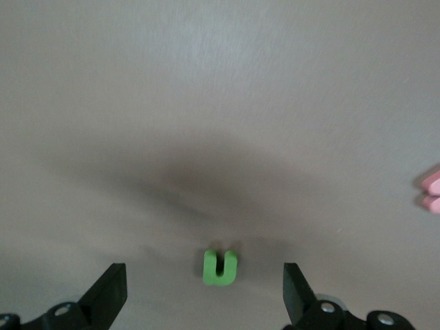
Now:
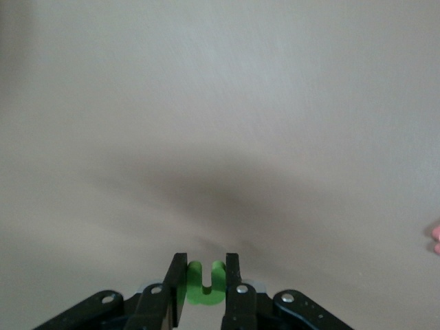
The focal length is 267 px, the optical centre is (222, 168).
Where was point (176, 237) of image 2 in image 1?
[121, 184]
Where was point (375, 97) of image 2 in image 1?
[369, 15]
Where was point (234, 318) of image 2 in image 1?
on the gripper
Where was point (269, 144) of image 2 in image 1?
[238, 69]
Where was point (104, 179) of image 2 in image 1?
[25, 105]
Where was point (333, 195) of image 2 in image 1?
[312, 137]
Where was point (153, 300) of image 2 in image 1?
on the gripper
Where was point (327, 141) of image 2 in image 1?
[308, 68]
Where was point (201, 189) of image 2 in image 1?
[153, 123]
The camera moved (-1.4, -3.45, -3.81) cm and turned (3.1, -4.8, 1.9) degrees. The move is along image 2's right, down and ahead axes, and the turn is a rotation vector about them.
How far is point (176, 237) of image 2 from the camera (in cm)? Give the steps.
Match in image 1: (121, 184)
Lens distortion: small
Corrected for the turn = (121, 184) rotated by (-3.1, 4.8, -1.9) degrees = (146, 201)
Parallax in y = 201 − 237 = -36 px
Pixels from centre = 201 − 168 = 33 px
Depth = (focal length × move down − pixels from centre × move ahead) ÷ parallax = (267 × (-3.45) − 33 × (-3.81)) ÷ (-36) = (-921.15 − (-125.73)) ÷ (-36) = -795.42 ÷ (-36) = 22.1 cm
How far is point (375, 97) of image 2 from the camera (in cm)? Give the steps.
Match in image 1: (369, 15)
Lens distortion: small
Corrected for the turn = (369, 15) rotated by (-3.1, 4.8, -1.9) degrees = (389, 21)
Parallax in y = 21 − 97 = -76 px
Pixels from centre = 21 − 168 = -147 px
Depth = (focal length × move down − pixels from centre × move ahead) ÷ parallax = (267 × (-3.45) − (-147) × (-3.81)) ÷ (-76) = (-921.15 − 560.07) ÷ (-76) = -1481.22 ÷ (-76) = 19.5 cm
